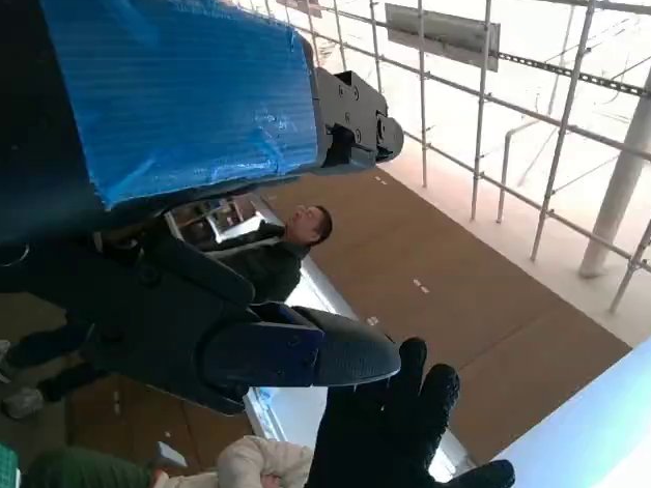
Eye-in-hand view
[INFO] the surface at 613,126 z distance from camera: 245.6 cm
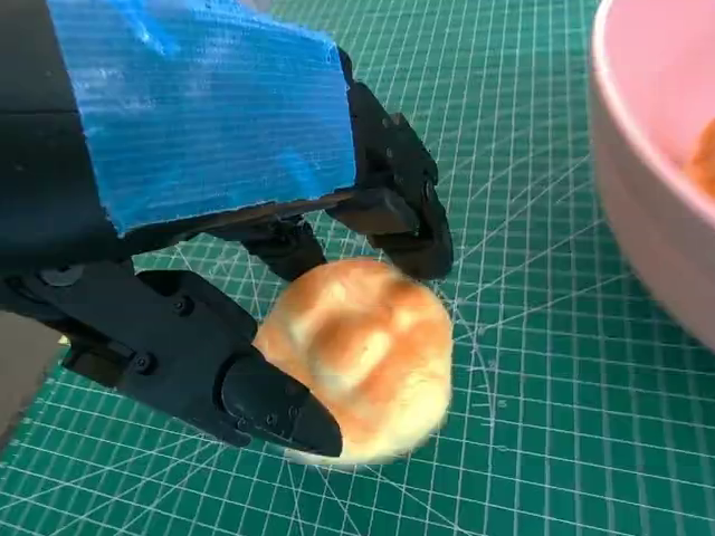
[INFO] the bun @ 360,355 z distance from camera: 14.3 cm
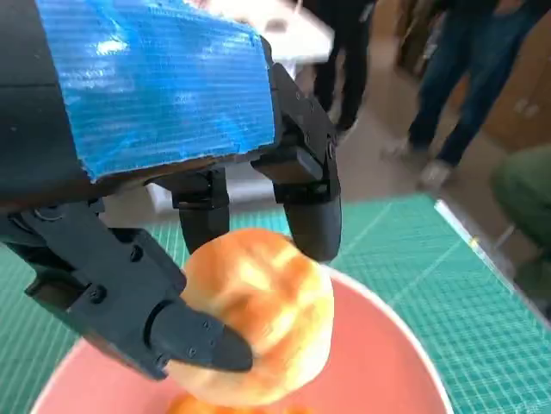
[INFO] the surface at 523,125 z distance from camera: 181.1 cm
